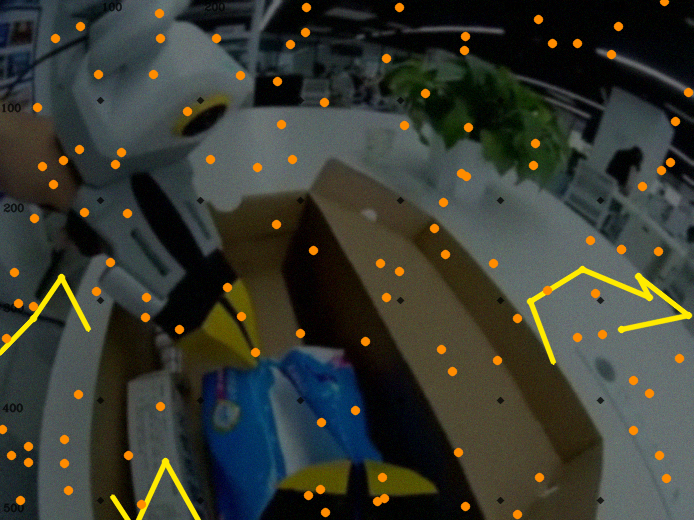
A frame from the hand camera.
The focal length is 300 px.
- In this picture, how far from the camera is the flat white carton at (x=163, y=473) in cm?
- 9.4 centimetres
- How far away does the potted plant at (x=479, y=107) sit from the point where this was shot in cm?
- 44.8 centimetres
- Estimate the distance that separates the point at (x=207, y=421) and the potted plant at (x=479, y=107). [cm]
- 56.2 centimetres
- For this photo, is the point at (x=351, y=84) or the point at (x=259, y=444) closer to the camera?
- the point at (x=259, y=444)
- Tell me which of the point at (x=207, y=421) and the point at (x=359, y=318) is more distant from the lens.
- the point at (x=359, y=318)
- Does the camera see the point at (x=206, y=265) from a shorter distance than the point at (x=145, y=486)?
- no
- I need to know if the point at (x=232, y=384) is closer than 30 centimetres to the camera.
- yes
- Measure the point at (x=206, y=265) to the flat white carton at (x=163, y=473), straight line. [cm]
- 10.7 centimetres
